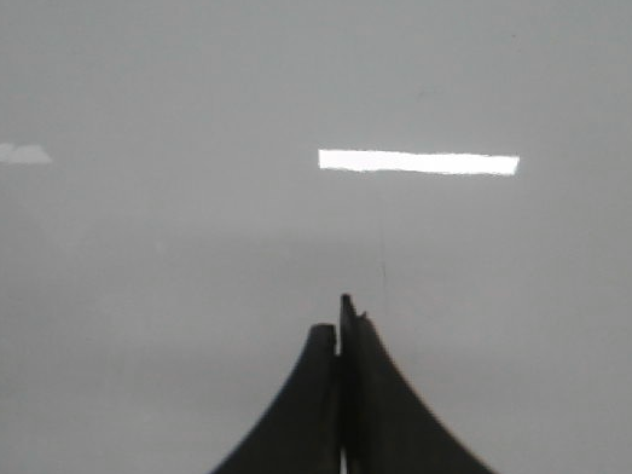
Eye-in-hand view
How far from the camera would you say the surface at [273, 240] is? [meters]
Somewhere near 0.314 m.
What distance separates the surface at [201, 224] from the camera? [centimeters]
Its depth is about 31.7 cm.
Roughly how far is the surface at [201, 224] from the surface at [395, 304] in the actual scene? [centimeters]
11.1 cm
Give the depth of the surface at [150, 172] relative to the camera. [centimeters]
The camera is 31.8 cm from the surface at [150, 172].
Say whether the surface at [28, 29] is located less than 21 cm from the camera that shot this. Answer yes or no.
no
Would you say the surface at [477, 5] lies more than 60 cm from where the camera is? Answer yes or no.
no
